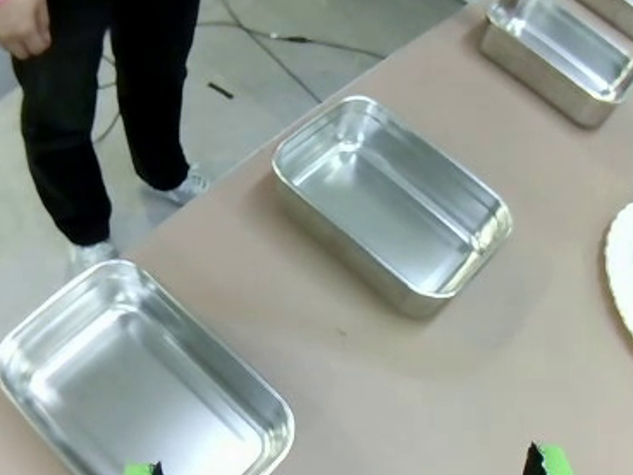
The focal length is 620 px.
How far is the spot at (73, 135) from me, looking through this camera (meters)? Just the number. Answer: 1.058
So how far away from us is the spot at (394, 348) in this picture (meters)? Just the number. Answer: 0.481
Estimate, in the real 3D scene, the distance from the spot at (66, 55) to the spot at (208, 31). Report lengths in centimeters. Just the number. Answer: 113.0
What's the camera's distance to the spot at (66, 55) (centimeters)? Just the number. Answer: 88.9
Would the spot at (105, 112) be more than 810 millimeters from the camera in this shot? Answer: yes
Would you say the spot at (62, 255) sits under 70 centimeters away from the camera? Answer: no
